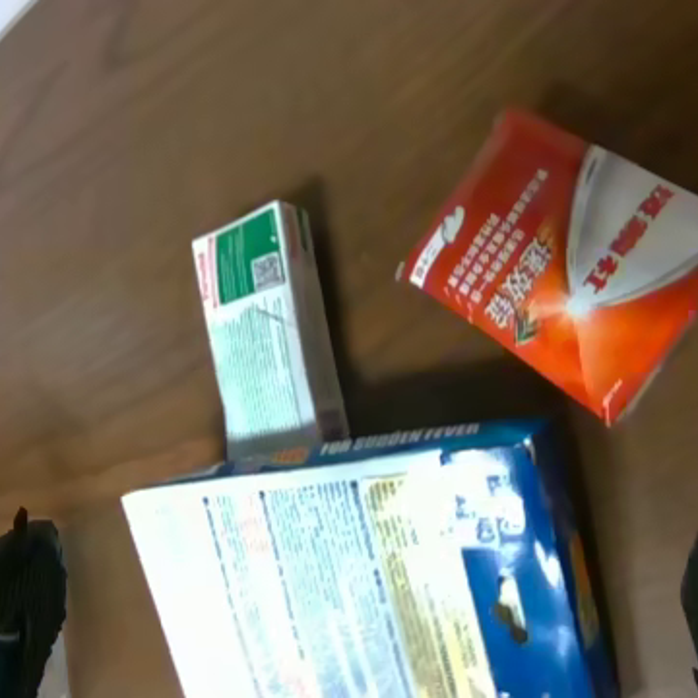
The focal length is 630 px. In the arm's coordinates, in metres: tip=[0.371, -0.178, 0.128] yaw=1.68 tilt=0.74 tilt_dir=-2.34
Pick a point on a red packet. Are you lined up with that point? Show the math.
Red packet: pixel (578, 254)
Spot straight below the gripper: (547, 505)
Offset right in the picture ≈ 0.009 m
Offset up in the picture ≈ 0.073 m
Picture right, in the arm's axes = (cos(yaw), sin(yaw)) = (cos(1.68), sin(1.68)) = (-0.109, 0.994)
Picture up, in the arm's axes = (-sin(yaw), cos(yaw)) = (-0.994, -0.109)
Move = offset right × picture right + offset up × picture up = 0.009 × (-0.109, 0.994) + 0.073 × (-0.994, -0.109) = (-0.074, 0.001) m
Target = tip + move = (0.371, -0.178) + (-0.074, 0.001) = (0.297, -0.177) m
Distance to move = √((-0.074)² + 0.001²) = 0.074 m
Lined up (within 0.02 m)? 0.074 ≥ 0.02, so no
